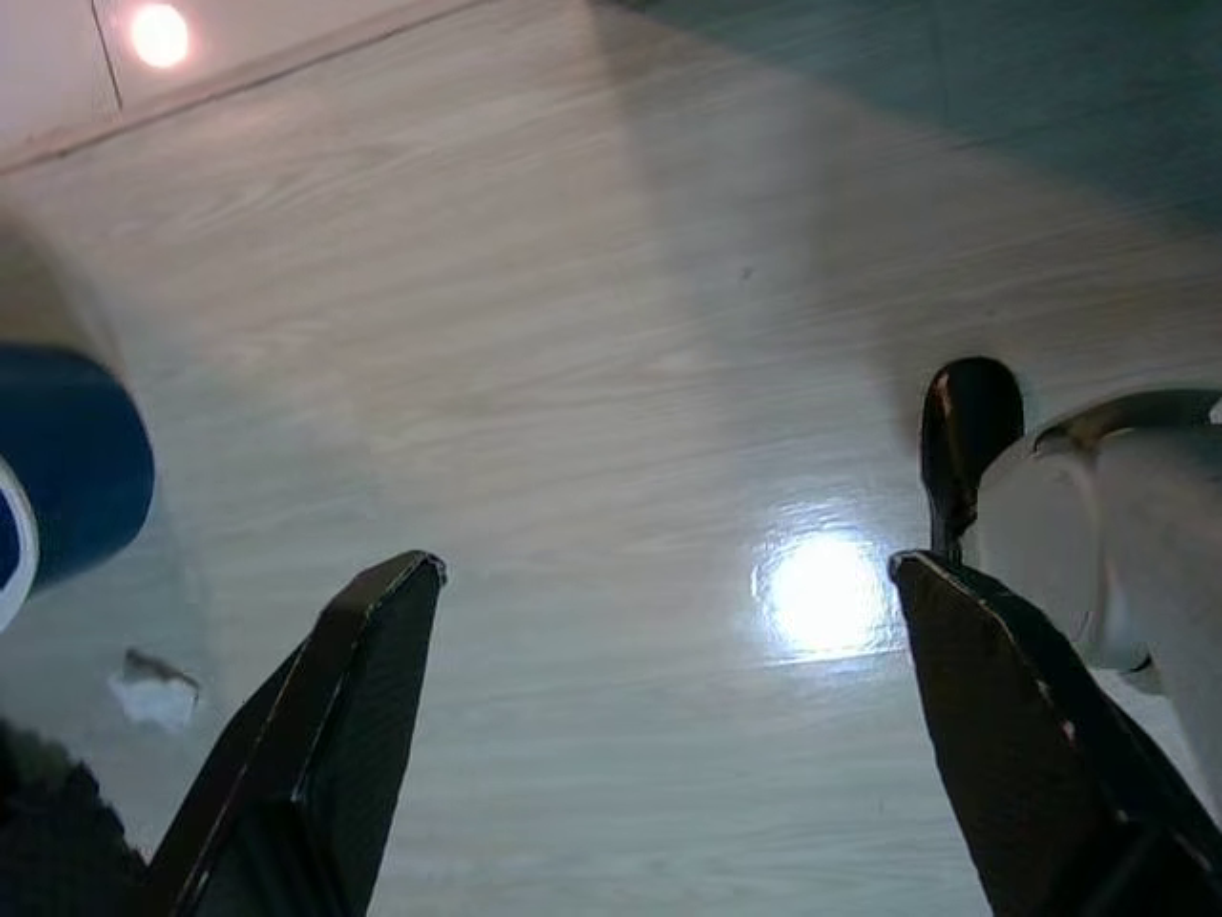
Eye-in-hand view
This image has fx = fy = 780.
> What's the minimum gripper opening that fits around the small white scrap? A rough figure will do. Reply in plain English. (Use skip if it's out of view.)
About 9cm across.
